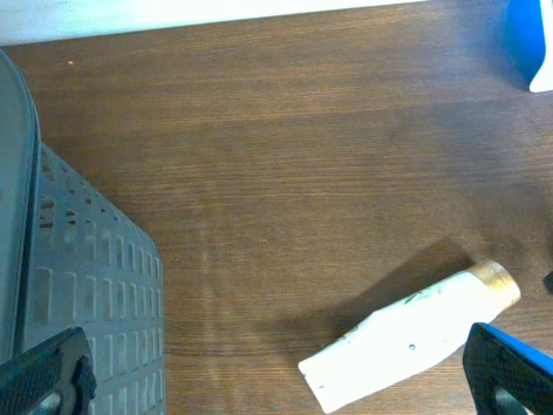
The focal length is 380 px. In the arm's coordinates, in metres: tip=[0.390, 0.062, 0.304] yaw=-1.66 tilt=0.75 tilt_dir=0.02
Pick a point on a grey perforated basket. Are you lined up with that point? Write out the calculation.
Grey perforated basket: at (33, 263)
Going straight down, the gripper lands at: (309, 329)
Offset right in the picture ≈ -0.102 m
Offset up in the picture ≈ 0.027 m
Picture right, in the arm's axes = (cos(yaw), sin(yaw)) = (cos(-1.66), sin(-1.66)) = (-0.089, -0.996)
Picture up, in the arm's axes = (-sin(yaw), cos(yaw)) = (0.996, -0.089)
Move = offset right × picture right + offset up × picture up = -0.102 × (-0.089, -0.996) + 0.027 × (0.996, -0.089) = (0.036, 0.099) m
Goal = tip + move = (0.390, 0.062) + (0.036, 0.099) = (0.426, 0.161) m
Length of the move = √(0.036² + 0.099²) = 0.105 m
Lined up (within 0.02 m)? 0.105 ≥ 0.02, so no
